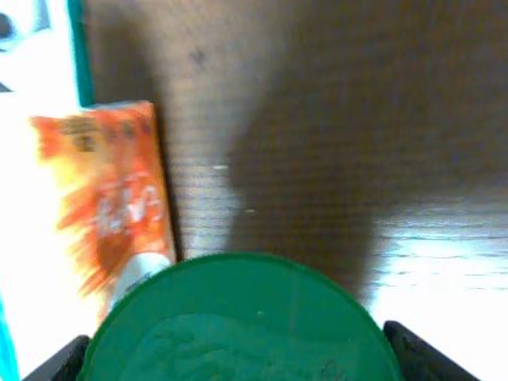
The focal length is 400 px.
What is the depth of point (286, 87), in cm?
11.7
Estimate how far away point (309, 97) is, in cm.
11.6
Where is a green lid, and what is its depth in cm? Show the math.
Position in the image: (239, 353)
Opposite edges: (88, 347), (389, 347)
Span in pixels = 389 - 88 = 301 px
Actual span: about 5.7 cm
Depth = focal length * actual span / span in pixels = 400 * 5.7 / 301 = 7.6 cm
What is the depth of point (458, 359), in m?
0.125
